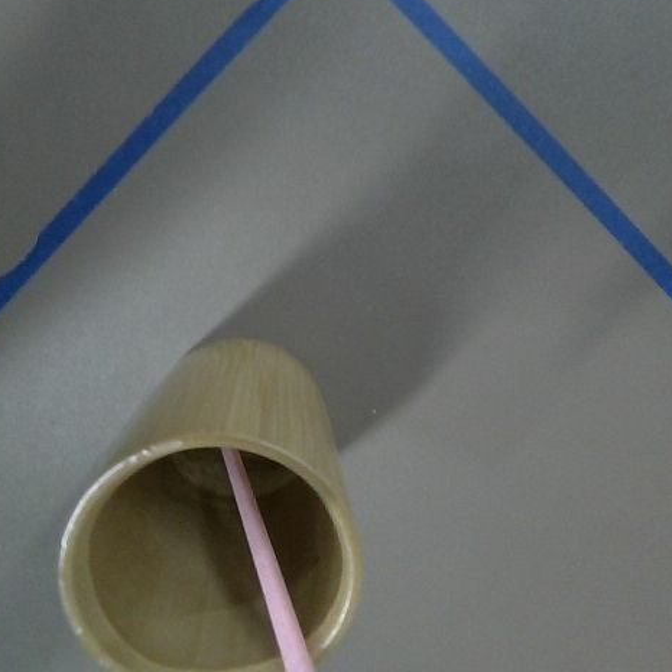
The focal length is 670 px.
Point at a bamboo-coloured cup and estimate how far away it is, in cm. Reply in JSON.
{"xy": [159, 591], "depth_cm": 22.2}
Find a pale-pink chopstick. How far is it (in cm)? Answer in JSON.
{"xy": [266, 555], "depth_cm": 19.9}
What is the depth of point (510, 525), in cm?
32.0
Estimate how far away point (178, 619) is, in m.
0.213
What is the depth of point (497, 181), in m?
0.290
